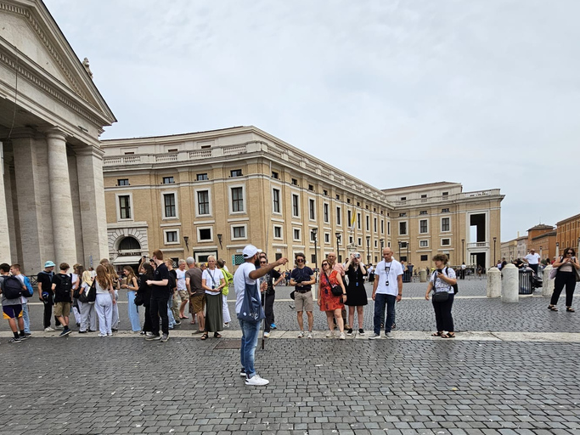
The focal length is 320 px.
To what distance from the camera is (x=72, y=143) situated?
2211 centimetres

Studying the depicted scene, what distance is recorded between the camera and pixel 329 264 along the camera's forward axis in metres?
7.14

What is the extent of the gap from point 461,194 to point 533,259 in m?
46.4

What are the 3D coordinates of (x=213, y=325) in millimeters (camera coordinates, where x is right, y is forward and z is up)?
(-1682, 7029, -2372)

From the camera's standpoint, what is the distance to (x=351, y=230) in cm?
4669

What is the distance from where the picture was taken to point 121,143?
3955cm

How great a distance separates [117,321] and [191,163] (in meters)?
26.4

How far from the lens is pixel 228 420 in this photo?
3.55 meters

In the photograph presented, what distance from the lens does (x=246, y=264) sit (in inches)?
183

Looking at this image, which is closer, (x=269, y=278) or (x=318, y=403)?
(x=318, y=403)

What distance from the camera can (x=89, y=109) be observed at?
22.3 m

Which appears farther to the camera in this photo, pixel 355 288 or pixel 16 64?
pixel 16 64

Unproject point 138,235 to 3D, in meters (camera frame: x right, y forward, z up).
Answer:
(-15.69, 32.94, -1.89)

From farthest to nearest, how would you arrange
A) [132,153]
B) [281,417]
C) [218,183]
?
1. [132,153]
2. [218,183]
3. [281,417]

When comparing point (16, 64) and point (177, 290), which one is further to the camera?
point (16, 64)

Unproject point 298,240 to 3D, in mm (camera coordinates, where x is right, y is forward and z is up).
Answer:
(900, 36063, -2598)

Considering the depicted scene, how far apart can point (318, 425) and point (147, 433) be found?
1787 millimetres

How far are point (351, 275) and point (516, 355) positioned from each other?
3117mm

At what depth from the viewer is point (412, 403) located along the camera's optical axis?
3.88 m

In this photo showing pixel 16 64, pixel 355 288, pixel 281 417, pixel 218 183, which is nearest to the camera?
pixel 281 417

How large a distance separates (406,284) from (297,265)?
1819cm

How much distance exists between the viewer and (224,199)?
106 ft

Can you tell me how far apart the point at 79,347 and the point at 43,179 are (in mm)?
18361
